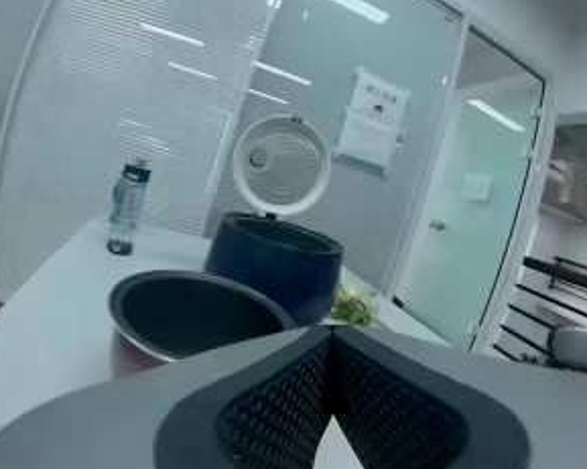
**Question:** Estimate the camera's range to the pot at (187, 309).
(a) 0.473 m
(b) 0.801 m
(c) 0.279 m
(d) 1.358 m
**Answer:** a

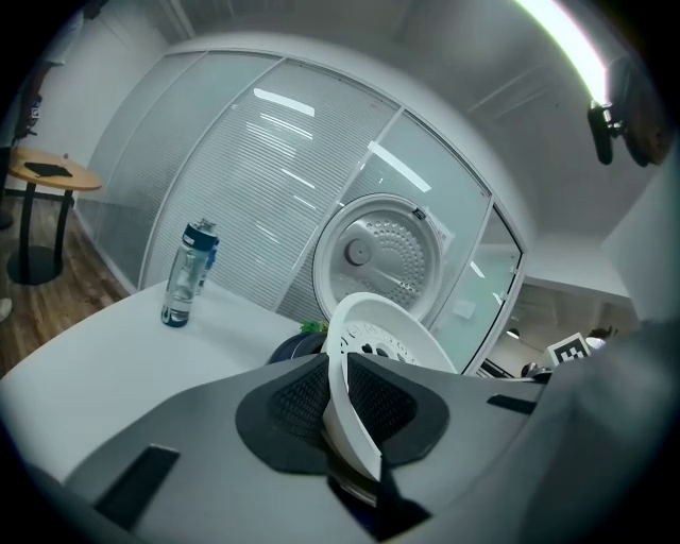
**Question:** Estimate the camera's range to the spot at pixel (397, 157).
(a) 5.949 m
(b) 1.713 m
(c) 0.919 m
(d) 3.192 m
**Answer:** c

